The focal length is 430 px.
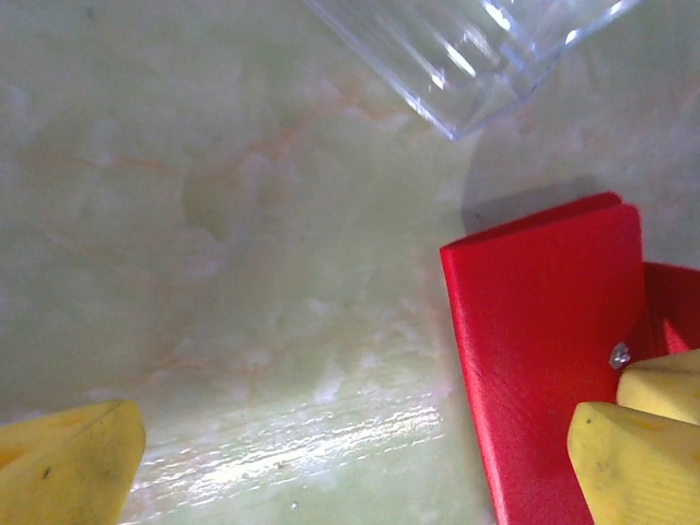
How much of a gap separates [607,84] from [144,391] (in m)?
0.20

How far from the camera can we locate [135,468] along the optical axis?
9.3 cm

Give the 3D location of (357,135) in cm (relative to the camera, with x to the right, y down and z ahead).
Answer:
(0.2, -4.0, 13.5)

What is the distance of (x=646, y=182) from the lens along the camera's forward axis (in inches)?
6.88

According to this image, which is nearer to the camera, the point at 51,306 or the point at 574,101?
the point at 51,306

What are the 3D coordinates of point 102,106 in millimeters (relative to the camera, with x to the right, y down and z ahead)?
(-66, -41, 113)

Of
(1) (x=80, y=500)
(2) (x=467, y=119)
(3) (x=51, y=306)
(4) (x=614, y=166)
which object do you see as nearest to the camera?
(1) (x=80, y=500)

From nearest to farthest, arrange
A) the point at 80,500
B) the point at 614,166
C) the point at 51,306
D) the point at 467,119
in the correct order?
the point at 80,500
the point at 51,306
the point at 467,119
the point at 614,166

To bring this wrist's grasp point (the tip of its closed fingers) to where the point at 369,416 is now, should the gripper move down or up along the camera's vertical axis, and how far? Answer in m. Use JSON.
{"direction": "down", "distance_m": 0.020}

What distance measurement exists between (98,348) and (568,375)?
0.15 m

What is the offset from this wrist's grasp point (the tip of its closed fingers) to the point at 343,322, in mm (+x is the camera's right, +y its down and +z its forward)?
(-3, -11, 41)

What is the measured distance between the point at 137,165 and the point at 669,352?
0.19 m

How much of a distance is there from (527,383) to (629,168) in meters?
0.10

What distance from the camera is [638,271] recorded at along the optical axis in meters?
0.15

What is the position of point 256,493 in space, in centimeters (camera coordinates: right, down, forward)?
(-2.8, 7.0, 12.9)

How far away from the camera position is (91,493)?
7.8 cm

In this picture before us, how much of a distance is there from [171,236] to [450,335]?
0.10m

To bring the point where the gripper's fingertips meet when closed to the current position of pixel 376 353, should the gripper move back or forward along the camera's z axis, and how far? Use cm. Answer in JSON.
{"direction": "forward", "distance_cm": 4.5}

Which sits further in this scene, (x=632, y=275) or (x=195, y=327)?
(x=632, y=275)

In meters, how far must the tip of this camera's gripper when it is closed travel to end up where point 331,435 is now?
0.05

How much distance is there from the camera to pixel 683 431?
7.4 centimetres

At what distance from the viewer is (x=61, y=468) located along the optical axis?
7.1 centimetres

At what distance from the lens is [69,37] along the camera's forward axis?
0.11 m

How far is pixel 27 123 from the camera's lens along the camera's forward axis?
10.8 cm

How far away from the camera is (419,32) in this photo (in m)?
0.14

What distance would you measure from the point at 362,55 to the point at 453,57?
3.3 centimetres

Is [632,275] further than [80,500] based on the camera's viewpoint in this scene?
Yes
